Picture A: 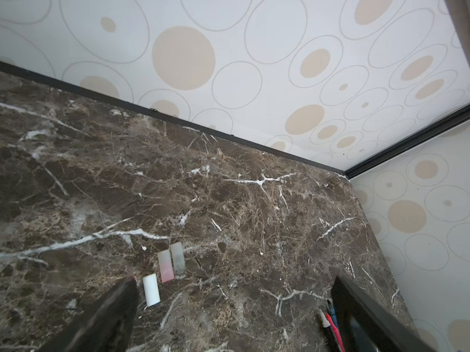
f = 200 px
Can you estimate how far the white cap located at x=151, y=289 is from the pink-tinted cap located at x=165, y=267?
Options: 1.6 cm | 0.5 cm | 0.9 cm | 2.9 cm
2.9 cm
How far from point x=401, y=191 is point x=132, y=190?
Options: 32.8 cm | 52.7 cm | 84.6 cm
84.6 cm
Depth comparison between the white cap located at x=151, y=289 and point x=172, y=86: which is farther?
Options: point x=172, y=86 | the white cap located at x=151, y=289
point x=172, y=86
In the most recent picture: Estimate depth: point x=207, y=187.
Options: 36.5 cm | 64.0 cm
36.5 cm
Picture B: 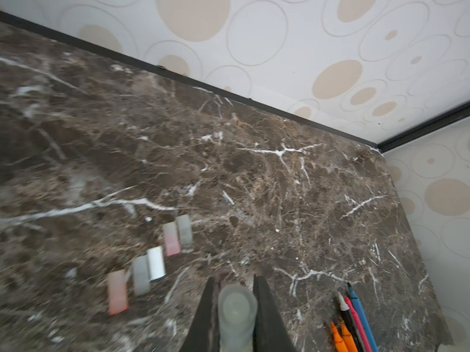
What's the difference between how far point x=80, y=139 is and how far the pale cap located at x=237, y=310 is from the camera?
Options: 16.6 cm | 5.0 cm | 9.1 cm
16.6 cm
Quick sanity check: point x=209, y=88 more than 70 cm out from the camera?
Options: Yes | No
No
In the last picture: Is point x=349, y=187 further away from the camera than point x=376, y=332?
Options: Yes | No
Yes
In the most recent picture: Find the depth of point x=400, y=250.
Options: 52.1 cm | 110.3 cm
52.1 cm
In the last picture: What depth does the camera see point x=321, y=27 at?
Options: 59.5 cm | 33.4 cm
33.4 cm
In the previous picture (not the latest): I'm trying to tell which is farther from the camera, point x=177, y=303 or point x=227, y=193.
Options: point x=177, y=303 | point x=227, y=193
point x=227, y=193
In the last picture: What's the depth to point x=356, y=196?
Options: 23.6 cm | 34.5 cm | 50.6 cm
50.6 cm
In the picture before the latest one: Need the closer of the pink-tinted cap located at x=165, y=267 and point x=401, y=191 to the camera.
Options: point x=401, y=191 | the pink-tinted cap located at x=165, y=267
the pink-tinted cap located at x=165, y=267
